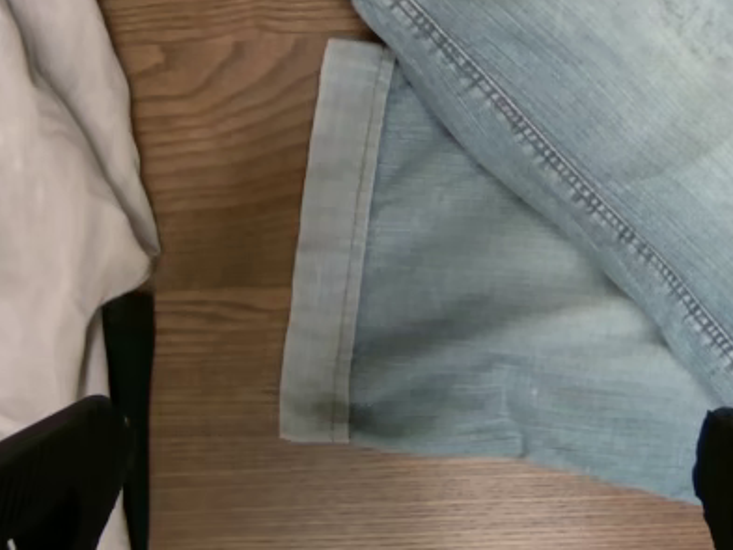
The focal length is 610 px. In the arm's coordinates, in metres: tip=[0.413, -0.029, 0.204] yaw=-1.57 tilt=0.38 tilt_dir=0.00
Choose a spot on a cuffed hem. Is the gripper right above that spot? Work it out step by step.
Cuffed hem: pixel (359, 64)
Where the gripper would land: (410, 250)
Gap right in the picture ≈ -0.026 m
Gap up in the picture ≈ 0.092 m
Picture right, in the arm's axes = (cos(yaw), sin(yaw)) = (cos(-1.57), sin(-1.57)) = (0.001, -1.000)
Picture up, in the arm's axes = (-sin(yaw), cos(yaw)) = (1.000, 0.001)
Move = gap right × picture right + gap up × picture up = -0.026 × (0.001, -1.000) + 0.092 × (1.000, 0.001) = (0.092, 0.026) m
Goal = tip + move = (0.413, -0.029) + (0.092, 0.026) = (0.505, -0.003) m
Distance to move = √(0.092² + 0.026²) = 0.096 m
Lined up (within 0.02 m)? 0.096 ≥ 0.02, so no
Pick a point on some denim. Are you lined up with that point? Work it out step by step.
Denim: pixel (702, 53)
Where the gripper would land: (410, 250)
Gap right in the picture ≈ 0.143 m
Gap up in the picture ≈ 0.099 m
Picture right, in the arm's axes = (cos(yaw), sin(yaw)) = (cos(-1.57), sin(-1.57)) = (0.001, -1.000)
Picture up, in the arm's axes = (-sin(yaw), cos(yaw)) = (1.000, 0.001)
Move = gap right × picture right + gap up × picture up = 0.143 × (0.001, -1.000) + 0.099 × (1.000, 0.001) = (0.099, -0.143) m
Goal = tip + move = (0.413, -0.029) + (0.099, -0.143) = (0.512, -0.172) m
Distance to move = √(0.099² + (-0.143)²) = 0.174 m
Lined up (within 0.02 m)? 0.174 ≥ 0.02, so no
